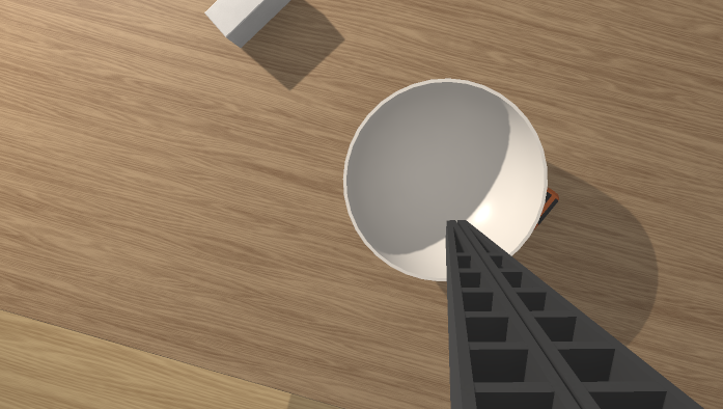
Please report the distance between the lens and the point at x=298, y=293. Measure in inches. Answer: approx. 18.7 inches
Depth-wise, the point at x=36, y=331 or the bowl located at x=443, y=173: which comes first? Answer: the bowl located at x=443, y=173
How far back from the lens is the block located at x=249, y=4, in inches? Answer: approx. 15.9 inches
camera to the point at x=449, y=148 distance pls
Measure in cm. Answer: approx. 43.9 centimetres
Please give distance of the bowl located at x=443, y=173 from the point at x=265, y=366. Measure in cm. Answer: approx. 30.4 centimetres
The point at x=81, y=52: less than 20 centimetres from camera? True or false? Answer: false
